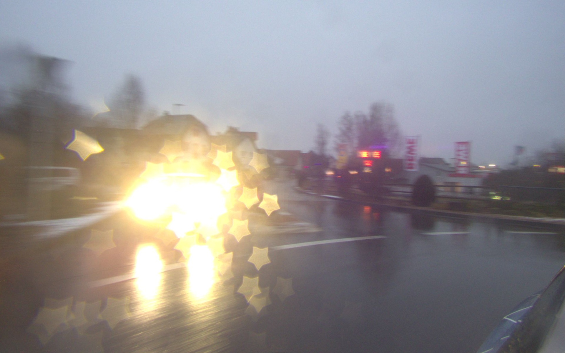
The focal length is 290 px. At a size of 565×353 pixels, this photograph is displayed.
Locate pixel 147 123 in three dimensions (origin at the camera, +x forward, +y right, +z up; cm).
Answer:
(1735, -780, 285)

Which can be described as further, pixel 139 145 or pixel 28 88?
pixel 139 145

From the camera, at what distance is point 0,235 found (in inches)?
221

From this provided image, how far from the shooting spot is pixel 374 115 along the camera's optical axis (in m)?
18.1

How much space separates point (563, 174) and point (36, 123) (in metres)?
34.5

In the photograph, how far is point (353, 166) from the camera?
21611mm

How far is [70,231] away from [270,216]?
4891 millimetres

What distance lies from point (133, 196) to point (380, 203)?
13.4 metres

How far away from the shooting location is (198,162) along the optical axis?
4939 centimetres

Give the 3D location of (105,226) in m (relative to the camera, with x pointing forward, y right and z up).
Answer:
(7.69, -4.57, -1.34)

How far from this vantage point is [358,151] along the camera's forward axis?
19.7 metres

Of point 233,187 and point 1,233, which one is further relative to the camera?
point 233,187

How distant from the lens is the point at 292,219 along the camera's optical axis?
862 centimetres

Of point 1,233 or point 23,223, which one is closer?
point 1,233

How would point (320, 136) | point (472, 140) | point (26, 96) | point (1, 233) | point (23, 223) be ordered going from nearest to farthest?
point (1, 233)
point (23, 223)
point (26, 96)
point (320, 136)
point (472, 140)

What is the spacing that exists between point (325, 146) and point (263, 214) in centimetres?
2115

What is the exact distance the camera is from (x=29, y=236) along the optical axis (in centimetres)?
570

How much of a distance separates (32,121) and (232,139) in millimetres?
50983

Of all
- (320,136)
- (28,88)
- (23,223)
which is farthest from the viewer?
(320,136)

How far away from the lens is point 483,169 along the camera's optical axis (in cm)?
7504

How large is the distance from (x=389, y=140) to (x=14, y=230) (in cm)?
1751

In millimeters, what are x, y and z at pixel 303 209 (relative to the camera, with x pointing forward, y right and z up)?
(12811, 1106, -1511)

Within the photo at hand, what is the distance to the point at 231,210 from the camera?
38.5ft
